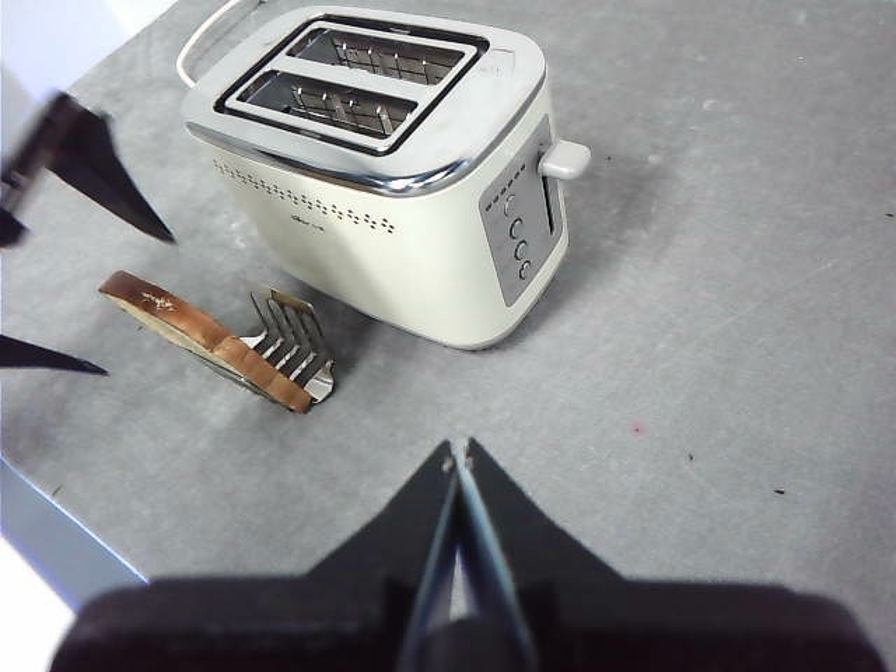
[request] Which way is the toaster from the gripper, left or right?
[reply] Should be left.
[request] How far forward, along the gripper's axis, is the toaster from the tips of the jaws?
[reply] Roughly 10.4in.
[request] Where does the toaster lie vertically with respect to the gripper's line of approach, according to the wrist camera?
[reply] Moving 1.4in up aligns it.
